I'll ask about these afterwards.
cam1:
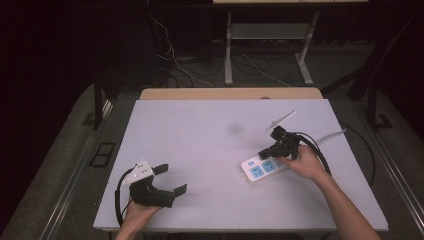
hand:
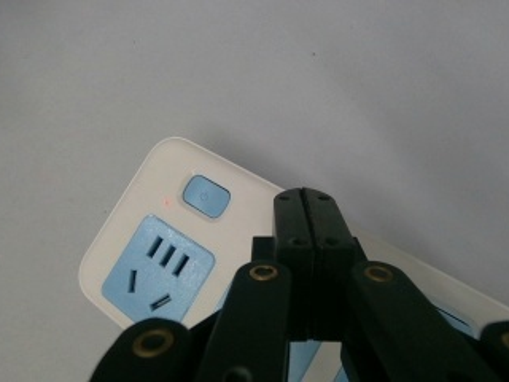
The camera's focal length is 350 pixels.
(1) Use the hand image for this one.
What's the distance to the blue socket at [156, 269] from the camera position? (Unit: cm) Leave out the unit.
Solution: 12.2
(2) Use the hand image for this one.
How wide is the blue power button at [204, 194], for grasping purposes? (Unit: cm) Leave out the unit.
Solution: 1.2
